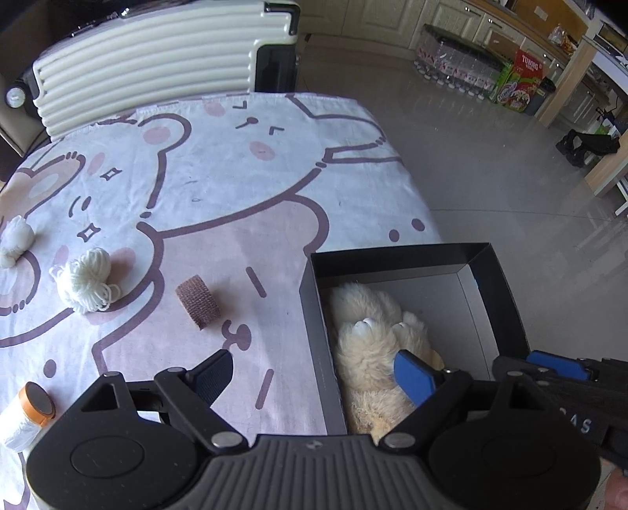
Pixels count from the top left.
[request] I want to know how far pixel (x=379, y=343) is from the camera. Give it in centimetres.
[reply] about 19.7 cm
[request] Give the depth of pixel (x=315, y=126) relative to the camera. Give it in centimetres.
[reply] about 40.3 cm
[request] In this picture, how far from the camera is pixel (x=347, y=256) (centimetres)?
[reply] about 23.9 cm
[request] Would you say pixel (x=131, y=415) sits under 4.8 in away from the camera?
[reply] yes
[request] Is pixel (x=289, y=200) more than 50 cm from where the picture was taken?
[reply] no
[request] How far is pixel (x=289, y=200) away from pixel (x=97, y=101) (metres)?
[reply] about 0.407 m
